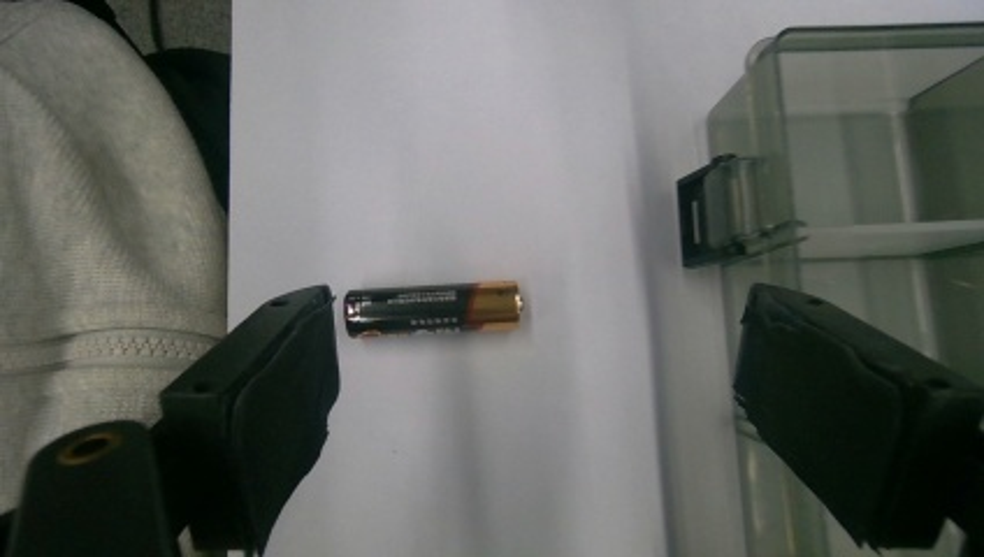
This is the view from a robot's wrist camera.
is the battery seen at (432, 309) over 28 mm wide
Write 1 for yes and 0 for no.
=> 0
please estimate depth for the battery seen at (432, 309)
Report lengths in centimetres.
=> approx. 14.1 cm
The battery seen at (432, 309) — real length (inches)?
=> approx. 2.0 in
